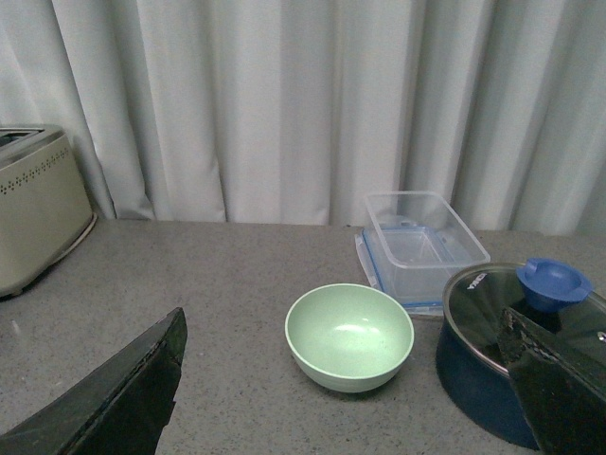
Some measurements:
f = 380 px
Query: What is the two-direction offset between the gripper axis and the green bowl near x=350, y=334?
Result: Move the gripper 1.8 inches right and 10.1 inches down.
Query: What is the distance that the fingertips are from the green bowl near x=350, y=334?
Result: Around 14.2 inches to the green bowl near x=350, y=334.
